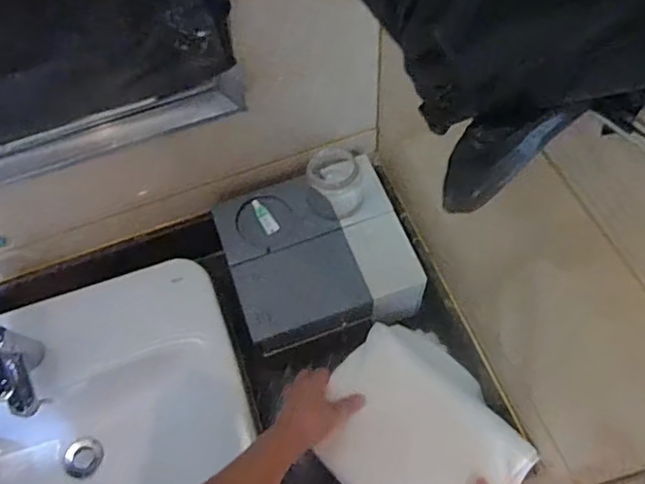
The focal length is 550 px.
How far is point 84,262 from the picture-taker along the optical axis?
2.777ft

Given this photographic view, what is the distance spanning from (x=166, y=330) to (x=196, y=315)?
0.176ft

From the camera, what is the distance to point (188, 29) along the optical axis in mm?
556

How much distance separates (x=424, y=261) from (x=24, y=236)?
0.558 meters

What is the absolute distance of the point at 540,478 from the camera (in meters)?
0.684

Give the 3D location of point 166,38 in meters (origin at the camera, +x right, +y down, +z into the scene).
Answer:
(-0.153, -0.199, 0.550)

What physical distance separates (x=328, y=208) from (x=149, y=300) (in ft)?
0.972

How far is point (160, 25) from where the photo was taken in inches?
21.14

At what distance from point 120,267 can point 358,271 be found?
378mm

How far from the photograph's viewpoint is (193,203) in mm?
807

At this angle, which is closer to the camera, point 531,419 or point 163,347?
point 531,419

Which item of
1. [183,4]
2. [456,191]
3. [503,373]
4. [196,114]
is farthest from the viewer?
[503,373]

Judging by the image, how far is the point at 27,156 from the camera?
25.00 inches

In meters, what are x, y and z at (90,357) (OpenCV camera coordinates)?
(-0.340, 0.169, 0.807)

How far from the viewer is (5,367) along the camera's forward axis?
654 millimetres

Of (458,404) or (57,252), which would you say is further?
(57,252)

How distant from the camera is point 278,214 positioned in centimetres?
81.6

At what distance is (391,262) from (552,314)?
0.228 m

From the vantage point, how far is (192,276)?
0.802 metres

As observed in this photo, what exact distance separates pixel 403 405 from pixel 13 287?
1.982ft

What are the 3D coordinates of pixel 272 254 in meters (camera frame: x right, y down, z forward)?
(-0.071, 0.018, 0.782)

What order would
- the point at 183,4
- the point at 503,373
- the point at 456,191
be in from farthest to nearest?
the point at 503,373 > the point at 183,4 > the point at 456,191

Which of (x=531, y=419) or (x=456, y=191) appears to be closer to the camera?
(x=456, y=191)
